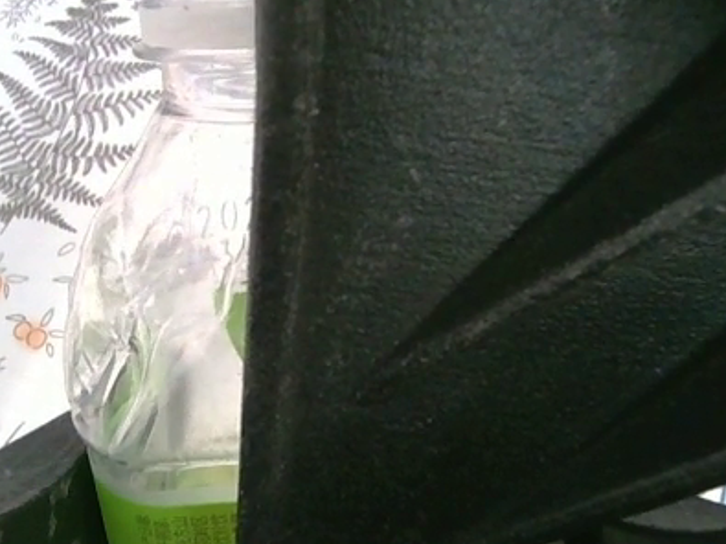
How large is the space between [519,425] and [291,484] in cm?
2.1

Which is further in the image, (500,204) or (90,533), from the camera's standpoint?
(90,533)

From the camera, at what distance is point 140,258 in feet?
0.276

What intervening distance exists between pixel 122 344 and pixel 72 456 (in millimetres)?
18

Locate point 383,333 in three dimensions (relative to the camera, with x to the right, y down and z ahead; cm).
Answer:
(0.2, 0.5, 6.1)

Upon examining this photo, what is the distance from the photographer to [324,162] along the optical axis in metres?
0.054

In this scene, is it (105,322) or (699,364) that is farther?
(105,322)

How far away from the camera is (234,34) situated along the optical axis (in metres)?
0.083

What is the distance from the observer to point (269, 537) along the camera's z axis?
0.226 ft

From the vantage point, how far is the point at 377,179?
0.181 ft

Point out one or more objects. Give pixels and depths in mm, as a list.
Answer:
- green-labelled bottle [162,386]: 79 mm

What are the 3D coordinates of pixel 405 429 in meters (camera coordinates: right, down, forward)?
(0.004, 0.014, 0.063)

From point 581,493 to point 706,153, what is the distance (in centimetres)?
3.1

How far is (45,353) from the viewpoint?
0.336 metres

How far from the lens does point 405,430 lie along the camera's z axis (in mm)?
63

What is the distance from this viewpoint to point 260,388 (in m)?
0.064

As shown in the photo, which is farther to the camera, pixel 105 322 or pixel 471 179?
pixel 105 322

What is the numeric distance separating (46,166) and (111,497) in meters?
0.331
